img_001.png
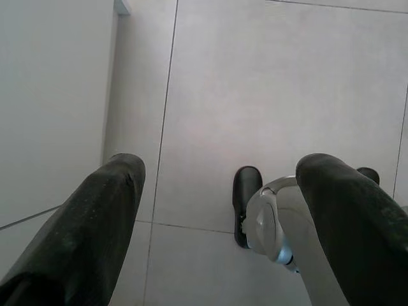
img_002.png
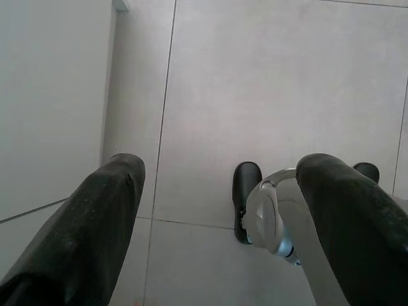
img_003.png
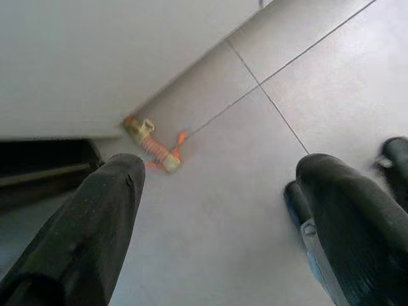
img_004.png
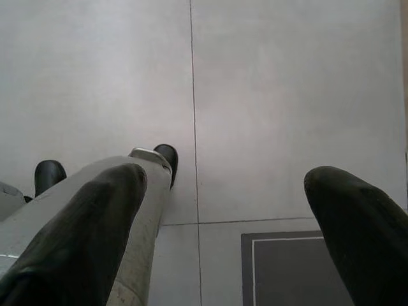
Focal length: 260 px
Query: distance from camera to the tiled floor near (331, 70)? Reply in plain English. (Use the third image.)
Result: The estimated depth of the tiled floor near (331, 70) from the camera is 23.4 inches.
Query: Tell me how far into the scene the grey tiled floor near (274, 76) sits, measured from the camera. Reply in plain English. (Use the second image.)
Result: The estimated depth of the grey tiled floor near (274, 76) from the camera is 24.6 inches.
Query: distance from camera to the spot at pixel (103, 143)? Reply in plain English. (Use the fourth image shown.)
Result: The spot at pixel (103, 143) has a depth from the camera of 24.2 inches.
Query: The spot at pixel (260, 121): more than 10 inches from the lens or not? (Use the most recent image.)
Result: Yep.
